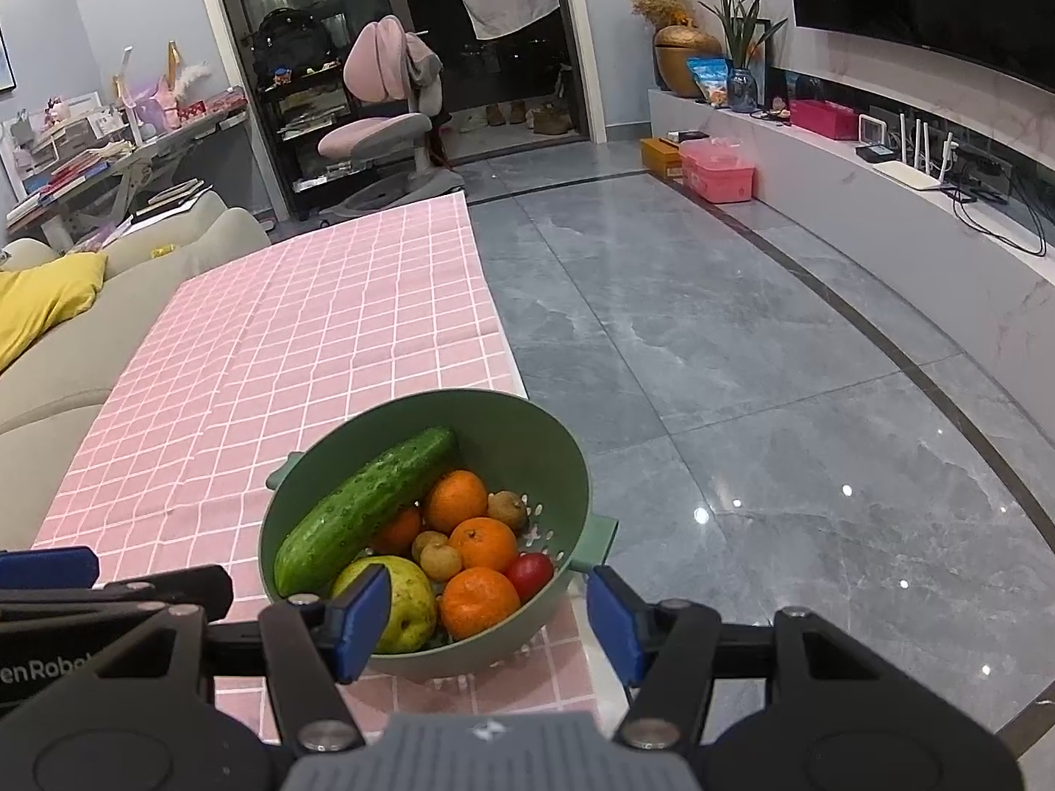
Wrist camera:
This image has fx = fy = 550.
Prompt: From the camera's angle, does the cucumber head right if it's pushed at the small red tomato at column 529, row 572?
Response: yes

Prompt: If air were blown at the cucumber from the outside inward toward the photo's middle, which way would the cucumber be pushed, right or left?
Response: right

